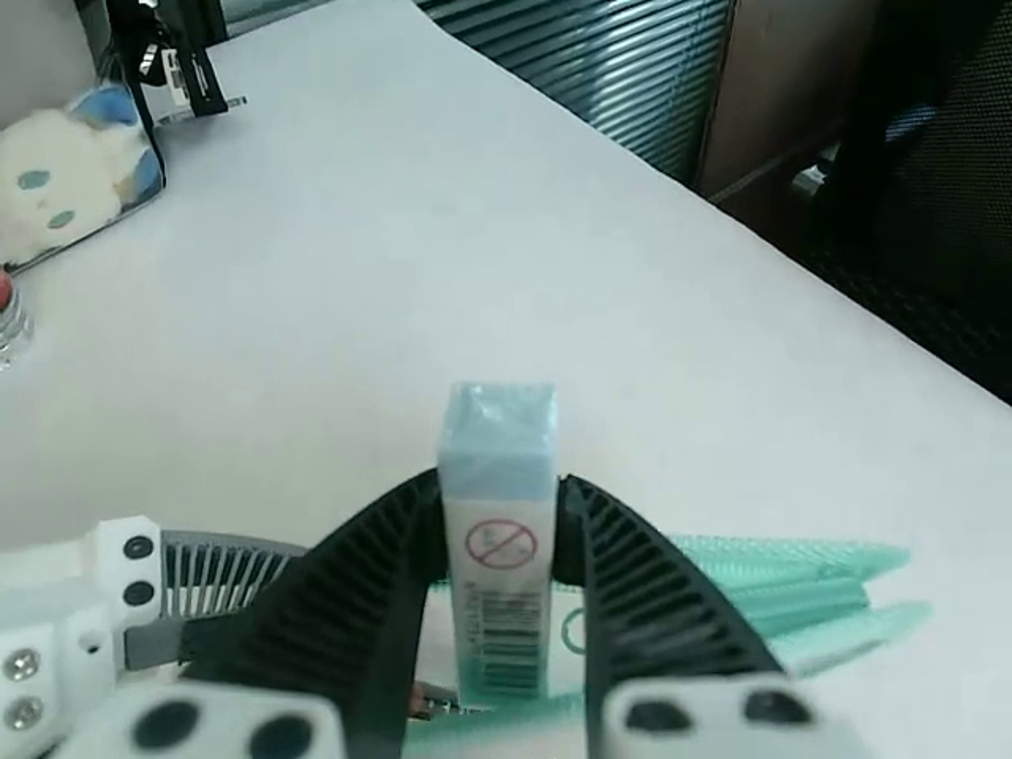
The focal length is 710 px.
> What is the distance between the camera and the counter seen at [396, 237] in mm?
477 mm.
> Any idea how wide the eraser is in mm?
Approximately 19 mm.
